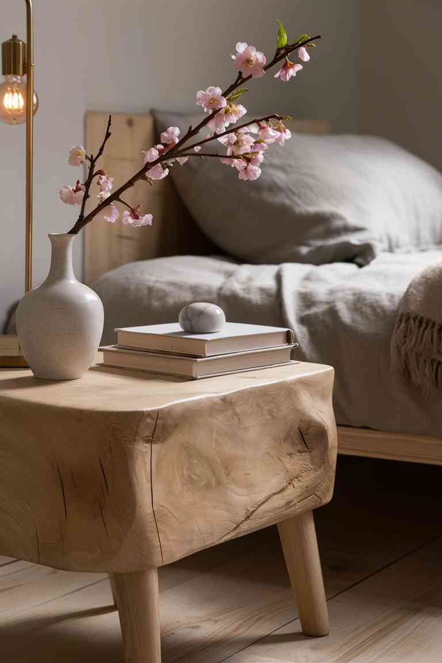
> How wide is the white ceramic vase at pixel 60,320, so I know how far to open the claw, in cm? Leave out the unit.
10.4
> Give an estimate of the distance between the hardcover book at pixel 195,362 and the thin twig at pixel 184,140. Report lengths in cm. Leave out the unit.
27.1
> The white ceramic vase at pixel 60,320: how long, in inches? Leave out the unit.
6.8
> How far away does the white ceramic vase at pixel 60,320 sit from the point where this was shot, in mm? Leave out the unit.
1748
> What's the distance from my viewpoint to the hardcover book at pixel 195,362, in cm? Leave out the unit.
176.5
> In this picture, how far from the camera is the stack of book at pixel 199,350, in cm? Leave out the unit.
177.7
